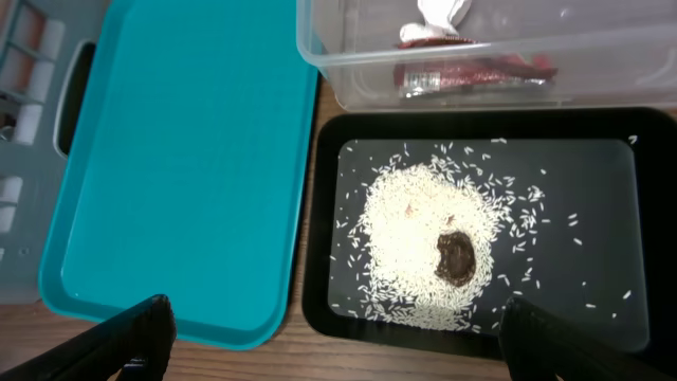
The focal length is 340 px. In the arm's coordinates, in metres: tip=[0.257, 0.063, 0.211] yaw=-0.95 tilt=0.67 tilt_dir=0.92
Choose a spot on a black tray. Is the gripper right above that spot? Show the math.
Black tray: at (574, 123)
Spot straight below the gripper: (392, 278)
Offset right in the picture ≈ 0.154 m
Offset up in the picture ≈ 0.127 m
Picture right, in the arm's axes = (cos(yaw), sin(yaw)) = (cos(-0.95), sin(-0.95)) = (0.582, -0.813)
Picture up, in the arm's axes = (-sin(yaw), cos(yaw)) = (0.813, 0.582)
Move = offset right × picture right + offset up × picture up = 0.154 × (0.582, -0.813) + 0.127 × (0.813, 0.582) = (0.193, -0.051) m
Goal = tip + move = (0.257, 0.063) + (0.193, -0.051) = (0.450, 0.012) m
Distance to move = √(0.193² + (-0.051)²) = 0.200 m
Lined up (within 0.02 m)? 0.200 ≥ 0.02, so no
